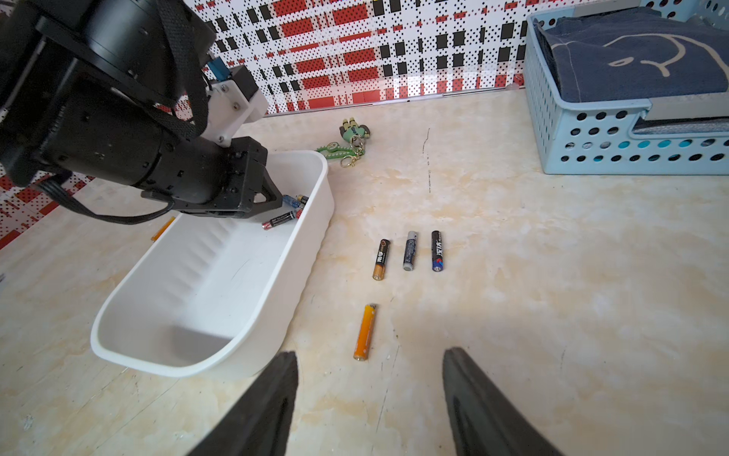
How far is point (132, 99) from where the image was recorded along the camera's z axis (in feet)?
0.565

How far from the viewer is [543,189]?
0.289 metres

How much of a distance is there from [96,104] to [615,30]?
520mm

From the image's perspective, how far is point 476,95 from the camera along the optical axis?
454mm

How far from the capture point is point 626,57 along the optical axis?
25.8cm

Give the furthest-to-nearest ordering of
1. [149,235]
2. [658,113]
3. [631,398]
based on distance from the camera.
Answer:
[149,235] > [658,113] > [631,398]

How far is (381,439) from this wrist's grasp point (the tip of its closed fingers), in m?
0.123

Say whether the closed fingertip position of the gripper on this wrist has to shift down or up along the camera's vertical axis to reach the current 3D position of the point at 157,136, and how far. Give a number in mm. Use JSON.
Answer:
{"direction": "up", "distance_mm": 111}

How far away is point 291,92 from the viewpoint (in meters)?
0.622

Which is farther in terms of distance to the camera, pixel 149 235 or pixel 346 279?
pixel 149 235

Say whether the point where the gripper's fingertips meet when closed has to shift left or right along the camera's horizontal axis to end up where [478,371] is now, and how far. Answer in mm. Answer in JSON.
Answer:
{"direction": "right", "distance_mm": 35}

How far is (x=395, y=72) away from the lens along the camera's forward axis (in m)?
0.539

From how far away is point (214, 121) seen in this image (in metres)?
0.244

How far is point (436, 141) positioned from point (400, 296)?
249 millimetres

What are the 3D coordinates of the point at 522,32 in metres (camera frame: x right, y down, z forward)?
(0.267, -0.310, 0.439)

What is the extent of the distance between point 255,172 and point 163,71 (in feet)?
0.306

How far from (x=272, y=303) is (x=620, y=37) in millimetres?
453

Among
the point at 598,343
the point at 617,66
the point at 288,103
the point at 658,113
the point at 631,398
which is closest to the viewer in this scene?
the point at 631,398

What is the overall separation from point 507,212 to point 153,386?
0.389m

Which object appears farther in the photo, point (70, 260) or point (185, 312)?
point (70, 260)

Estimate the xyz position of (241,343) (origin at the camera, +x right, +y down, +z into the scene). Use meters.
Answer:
(-0.088, 0.077, 0.179)

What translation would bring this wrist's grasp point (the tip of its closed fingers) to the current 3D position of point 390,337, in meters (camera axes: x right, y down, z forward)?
(0.020, 0.040, 0.127)

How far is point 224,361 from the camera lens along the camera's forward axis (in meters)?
0.175

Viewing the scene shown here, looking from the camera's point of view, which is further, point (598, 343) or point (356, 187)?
point (356, 187)

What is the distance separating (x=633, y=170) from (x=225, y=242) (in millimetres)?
479

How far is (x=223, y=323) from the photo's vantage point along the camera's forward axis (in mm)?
265

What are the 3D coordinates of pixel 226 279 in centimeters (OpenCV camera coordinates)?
(-16.7, 6.1, 30.2)
